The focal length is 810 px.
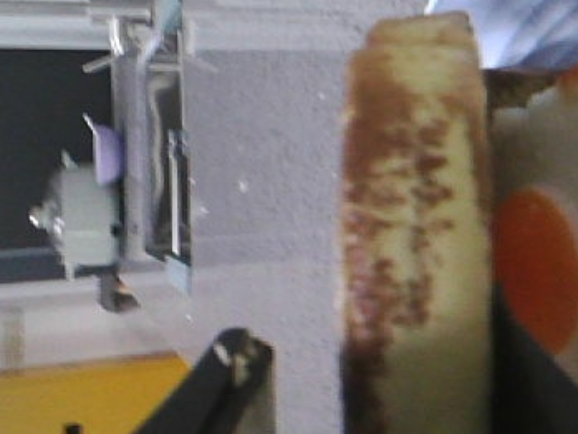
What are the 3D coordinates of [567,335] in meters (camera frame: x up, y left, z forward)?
(-0.025, -0.059, 0.172)

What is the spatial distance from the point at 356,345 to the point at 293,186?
0.407 meters

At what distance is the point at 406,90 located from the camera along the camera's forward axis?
0.318 ft

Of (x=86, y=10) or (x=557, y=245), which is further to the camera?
(x=86, y=10)

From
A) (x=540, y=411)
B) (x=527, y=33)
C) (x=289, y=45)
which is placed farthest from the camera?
(x=289, y=45)

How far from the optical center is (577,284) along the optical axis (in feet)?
0.556

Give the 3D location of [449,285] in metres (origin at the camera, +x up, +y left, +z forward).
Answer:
(-0.008, -0.018, 0.091)

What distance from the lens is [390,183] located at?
9.2 cm

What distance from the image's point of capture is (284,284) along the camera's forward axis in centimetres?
53.0

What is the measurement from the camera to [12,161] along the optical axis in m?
1.952

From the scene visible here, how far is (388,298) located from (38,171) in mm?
1968

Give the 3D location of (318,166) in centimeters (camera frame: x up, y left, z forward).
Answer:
(2.8, -1.6, 44.6)

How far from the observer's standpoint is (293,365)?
51.2cm

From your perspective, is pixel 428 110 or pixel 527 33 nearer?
pixel 428 110

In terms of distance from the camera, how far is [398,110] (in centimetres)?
9.6

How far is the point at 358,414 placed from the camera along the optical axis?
9.4 centimetres

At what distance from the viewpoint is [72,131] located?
6.489 feet

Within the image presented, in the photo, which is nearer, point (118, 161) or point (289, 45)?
point (289, 45)

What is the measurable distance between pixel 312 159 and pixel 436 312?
371 millimetres

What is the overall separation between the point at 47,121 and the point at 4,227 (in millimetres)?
263

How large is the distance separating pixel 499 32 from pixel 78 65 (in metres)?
1.868

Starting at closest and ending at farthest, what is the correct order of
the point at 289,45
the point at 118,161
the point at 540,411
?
the point at 540,411 → the point at 289,45 → the point at 118,161

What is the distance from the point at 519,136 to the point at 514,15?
46mm
